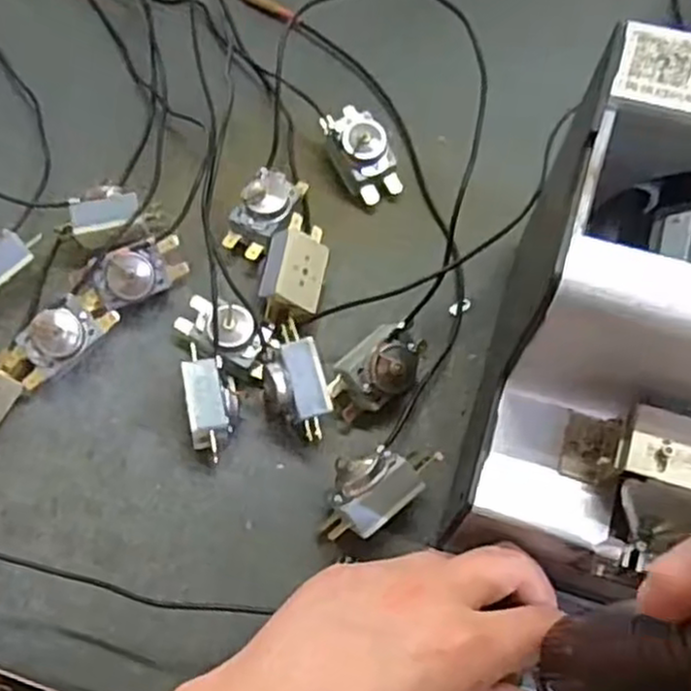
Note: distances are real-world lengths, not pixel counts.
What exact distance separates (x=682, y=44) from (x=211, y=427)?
241 mm

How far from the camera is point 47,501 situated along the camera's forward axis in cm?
34.7

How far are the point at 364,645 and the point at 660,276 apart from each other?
0.155 meters

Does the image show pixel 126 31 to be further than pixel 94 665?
Yes

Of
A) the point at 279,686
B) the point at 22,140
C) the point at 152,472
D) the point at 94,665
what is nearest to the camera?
the point at 279,686

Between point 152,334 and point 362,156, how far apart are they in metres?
0.152

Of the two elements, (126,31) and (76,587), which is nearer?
(76,587)

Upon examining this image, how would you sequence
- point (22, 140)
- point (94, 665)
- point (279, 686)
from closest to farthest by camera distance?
1. point (279, 686)
2. point (94, 665)
3. point (22, 140)

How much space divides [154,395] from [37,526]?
88mm

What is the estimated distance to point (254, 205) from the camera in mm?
405

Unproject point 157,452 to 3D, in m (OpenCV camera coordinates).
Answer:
(-0.096, 0.055, 0.362)

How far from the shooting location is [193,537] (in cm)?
34.3

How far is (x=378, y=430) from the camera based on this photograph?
14.73 inches

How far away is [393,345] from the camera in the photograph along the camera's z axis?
14.22 inches

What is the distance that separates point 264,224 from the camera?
406mm

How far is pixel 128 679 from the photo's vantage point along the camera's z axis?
31.7cm

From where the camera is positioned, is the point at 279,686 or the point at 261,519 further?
the point at 261,519

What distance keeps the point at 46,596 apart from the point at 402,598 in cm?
17.5

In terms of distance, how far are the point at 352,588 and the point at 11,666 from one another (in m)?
0.175

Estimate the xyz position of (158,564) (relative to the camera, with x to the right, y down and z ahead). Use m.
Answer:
(-0.090, 0.105, 0.335)

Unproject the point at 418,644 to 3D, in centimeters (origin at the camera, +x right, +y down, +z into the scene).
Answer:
(2.4, 10.1, 24.1)

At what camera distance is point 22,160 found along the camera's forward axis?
0.433 m

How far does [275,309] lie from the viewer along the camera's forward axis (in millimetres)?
375
